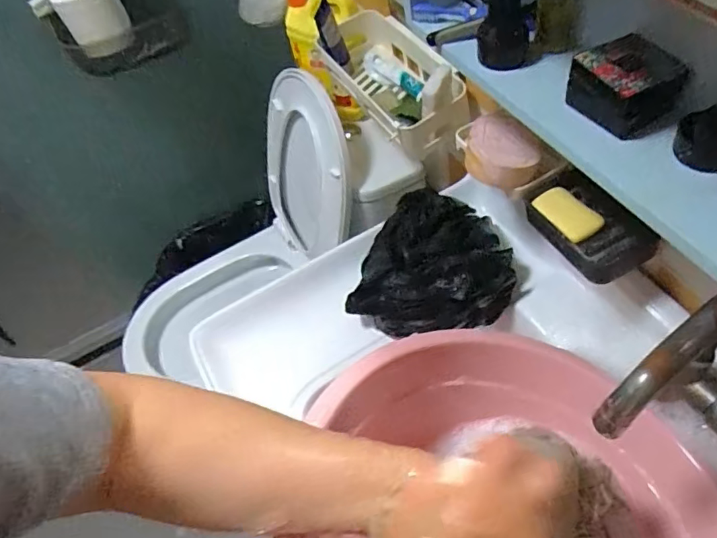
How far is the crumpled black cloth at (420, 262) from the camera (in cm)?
66.8
